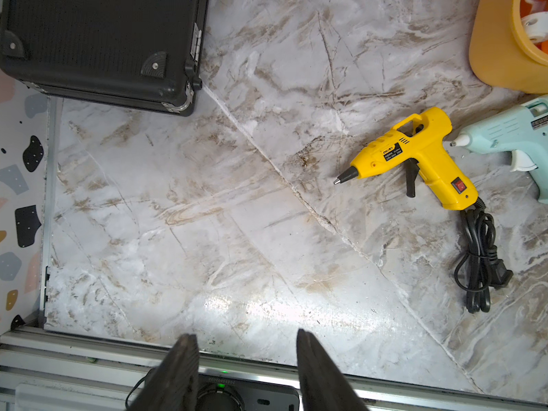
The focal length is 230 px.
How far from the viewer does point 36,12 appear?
22.0cm

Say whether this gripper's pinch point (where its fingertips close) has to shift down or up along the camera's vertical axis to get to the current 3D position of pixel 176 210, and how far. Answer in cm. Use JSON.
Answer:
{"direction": "up", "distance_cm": 4.7}

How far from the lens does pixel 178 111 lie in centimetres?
26.9

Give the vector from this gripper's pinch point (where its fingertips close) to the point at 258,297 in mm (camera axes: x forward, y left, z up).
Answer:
(198, 11, -57)

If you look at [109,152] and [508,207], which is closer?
[109,152]

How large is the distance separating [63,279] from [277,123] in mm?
348

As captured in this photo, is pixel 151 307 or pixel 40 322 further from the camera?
pixel 40 322

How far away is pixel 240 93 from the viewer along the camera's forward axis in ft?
0.962

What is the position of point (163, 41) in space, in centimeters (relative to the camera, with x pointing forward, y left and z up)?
(23.1, 11.5, 15.8)

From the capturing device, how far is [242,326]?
290 mm

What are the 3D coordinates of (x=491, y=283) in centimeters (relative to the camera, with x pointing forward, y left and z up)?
(28.1, -23.8, -8.1)

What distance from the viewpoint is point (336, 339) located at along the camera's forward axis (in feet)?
0.966

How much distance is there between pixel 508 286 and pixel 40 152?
654 millimetres

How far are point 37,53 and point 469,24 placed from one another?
0.485 meters

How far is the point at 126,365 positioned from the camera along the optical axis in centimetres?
28.5

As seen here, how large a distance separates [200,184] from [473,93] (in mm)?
343

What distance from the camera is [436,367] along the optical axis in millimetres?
299

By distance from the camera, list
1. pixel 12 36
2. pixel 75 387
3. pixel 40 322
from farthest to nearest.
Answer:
pixel 40 322
pixel 75 387
pixel 12 36

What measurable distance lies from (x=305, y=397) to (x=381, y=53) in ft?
1.125

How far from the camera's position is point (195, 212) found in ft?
0.948

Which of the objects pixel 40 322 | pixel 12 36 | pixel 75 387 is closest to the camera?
pixel 12 36

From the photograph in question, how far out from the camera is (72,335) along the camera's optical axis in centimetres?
28.1

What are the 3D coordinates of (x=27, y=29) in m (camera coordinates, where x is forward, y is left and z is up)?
(0.220, 0.258, 0.173)

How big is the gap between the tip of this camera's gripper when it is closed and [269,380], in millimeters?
249

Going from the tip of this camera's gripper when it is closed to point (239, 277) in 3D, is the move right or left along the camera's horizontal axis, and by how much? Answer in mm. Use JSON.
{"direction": "left", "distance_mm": 35}

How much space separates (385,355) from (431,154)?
0.754 feet
